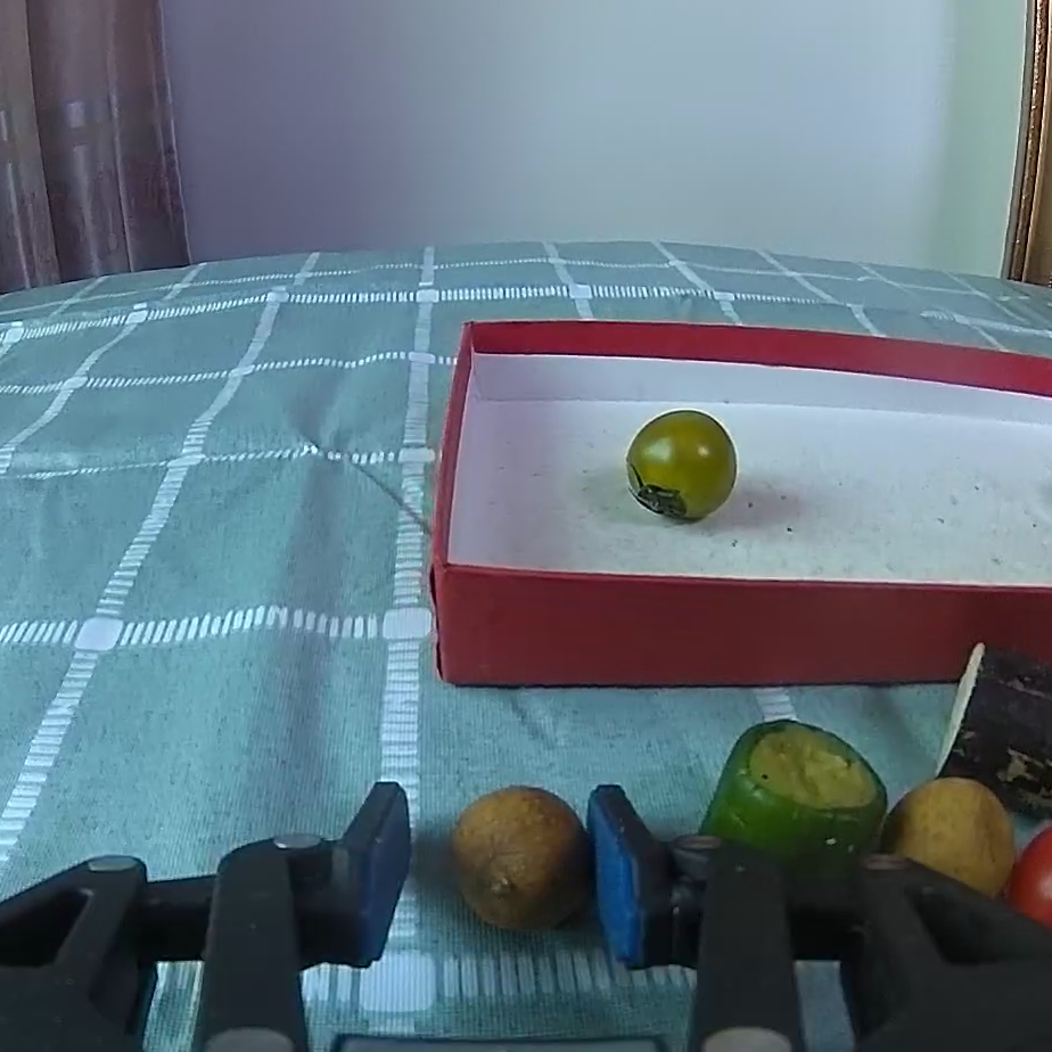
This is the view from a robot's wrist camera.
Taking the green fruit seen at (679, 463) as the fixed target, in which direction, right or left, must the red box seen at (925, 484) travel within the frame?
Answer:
Left
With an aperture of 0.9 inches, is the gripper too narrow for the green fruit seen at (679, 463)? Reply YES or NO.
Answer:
YES
